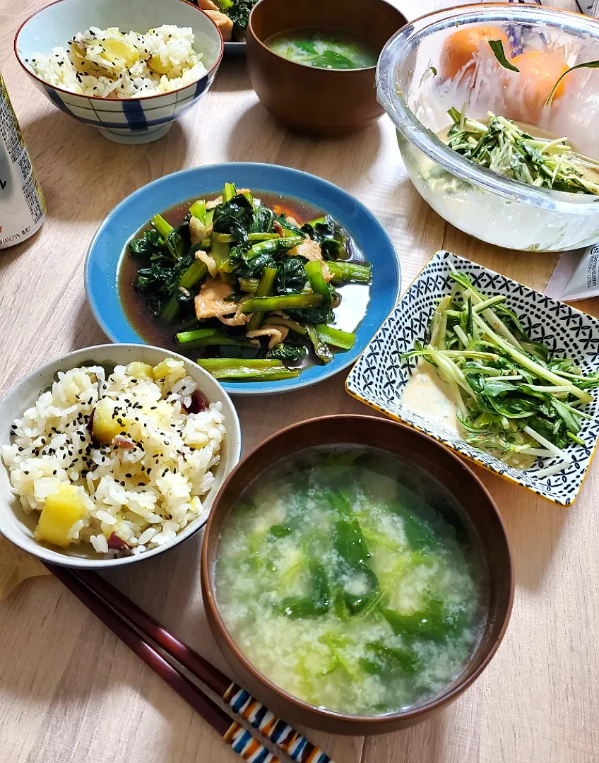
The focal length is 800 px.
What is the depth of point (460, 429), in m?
0.38
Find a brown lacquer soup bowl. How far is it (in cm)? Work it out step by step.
Location: (433, 489)
Edges: (302, 723), (417, 432)
Size in the image = √((417 − 302)² + (723 − 432)²) = 313 px
True size ≈ 11.9 cm
Depth = focal length × true size / size in the image = 800 × 11.9 / 313 = 30.4 cm
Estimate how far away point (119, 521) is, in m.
0.32
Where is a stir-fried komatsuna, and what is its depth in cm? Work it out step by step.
Location: (248, 284)
Edges: (129, 249), (353, 334)
Size in the image = √((353 − 129)² + (334 − 249)²) = 240 px
True size ≈ 12.6 cm
Depth = focal length × true size / size in the image = 800 × 12.6 / 240 = 42.0 cm
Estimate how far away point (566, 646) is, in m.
0.34
